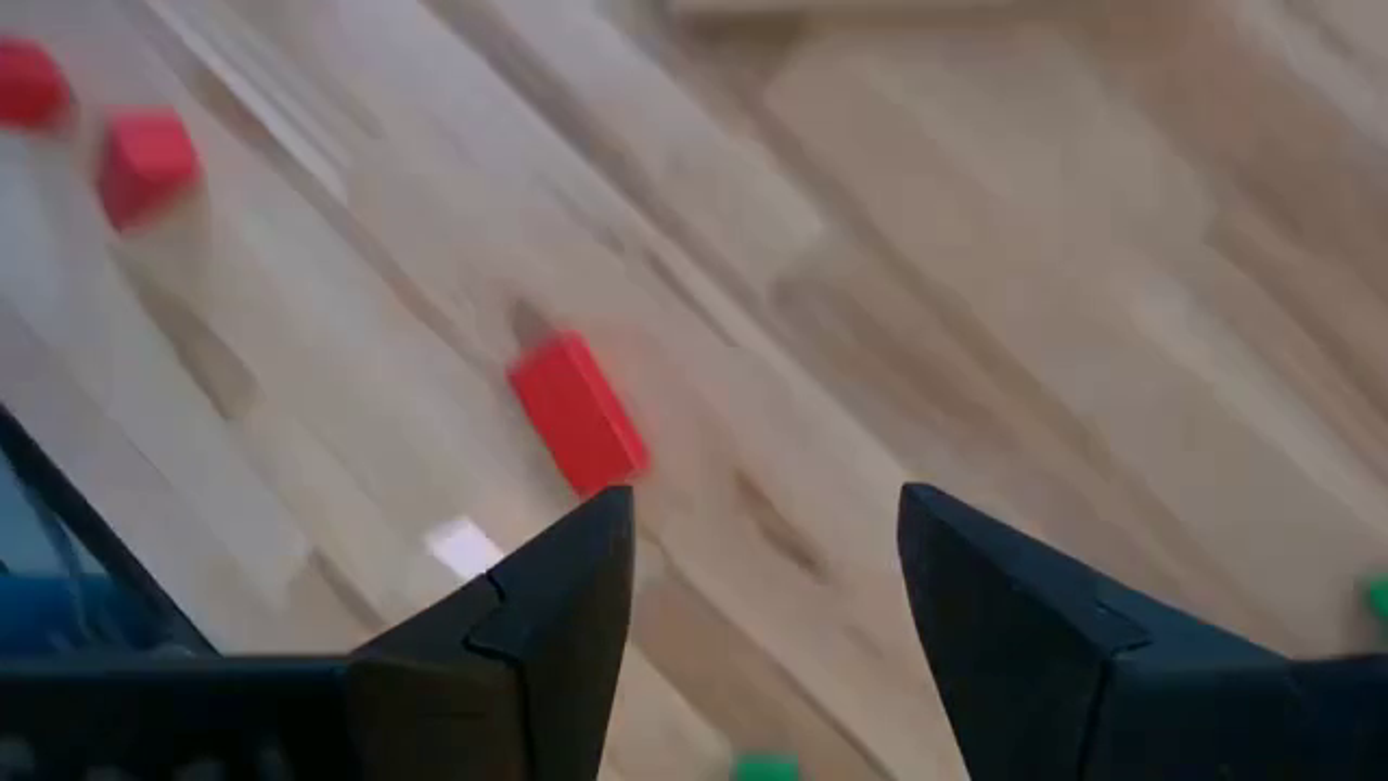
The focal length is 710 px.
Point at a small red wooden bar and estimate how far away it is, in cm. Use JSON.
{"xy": [577, 413], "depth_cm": 27.2}
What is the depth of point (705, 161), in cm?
25.5
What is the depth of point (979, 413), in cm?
24.3
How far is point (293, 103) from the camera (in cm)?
30.0
